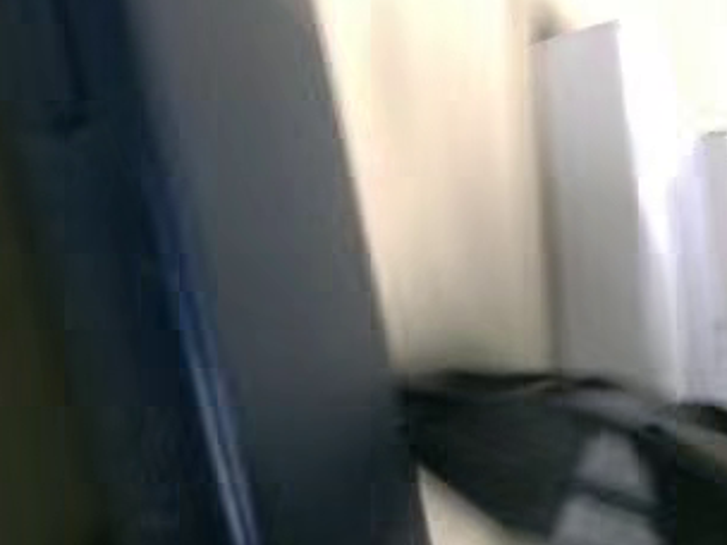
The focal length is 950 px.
the spot at pixel (556,280) observed depth - 21.9 cm
distance between the spot at pixel (544,529) and the spot at pixel (175,39) - 8.8 cm
the spot at pixel (587,491) ↔ the spot at pixel (556,280) distance - 9.8 cm
sensor-to-spot at pixel (587,491) distance - 12.6 cm
the spot at pixel (123,218) depth (from camera) - 5.8 cm
the spot at pixel (544,529) distance to camera - 12.6 cm
